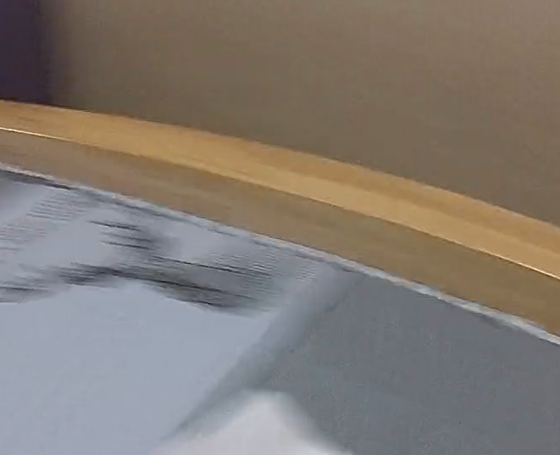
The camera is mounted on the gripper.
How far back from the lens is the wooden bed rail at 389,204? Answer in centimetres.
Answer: Approximately 41.3 cm
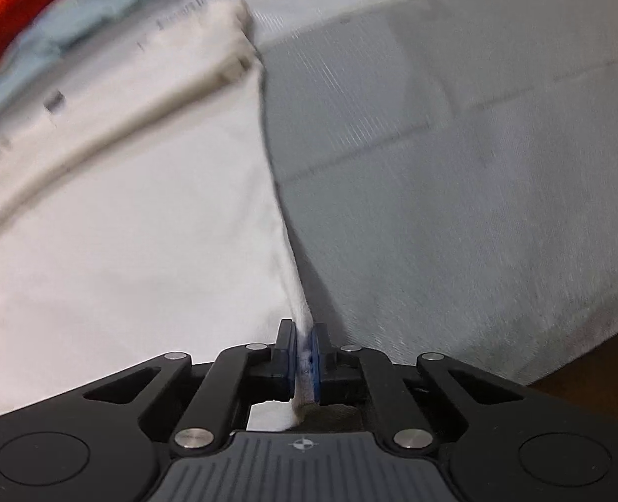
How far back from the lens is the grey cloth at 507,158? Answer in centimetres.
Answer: Approximately 21.9 cm
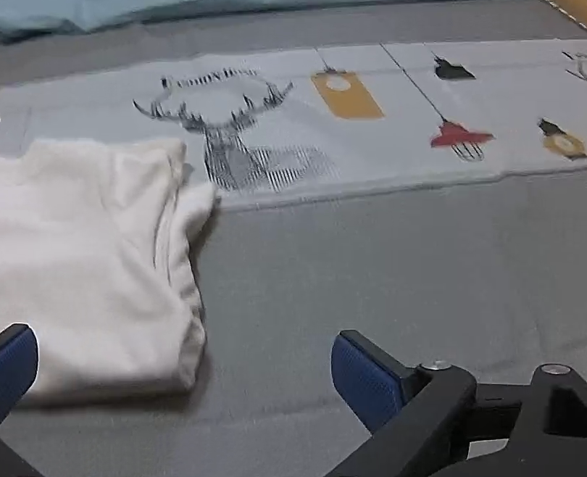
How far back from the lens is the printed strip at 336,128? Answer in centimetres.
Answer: Approximately 56.2 cm
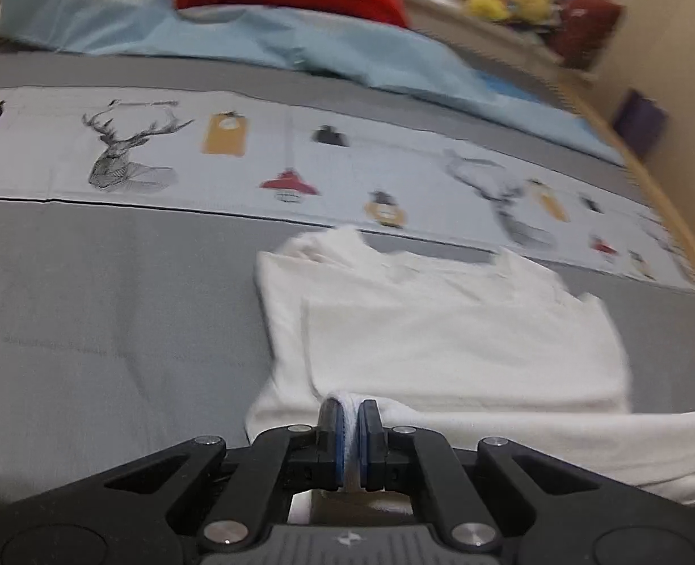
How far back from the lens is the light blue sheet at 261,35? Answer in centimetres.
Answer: Approximately 79.1 cm
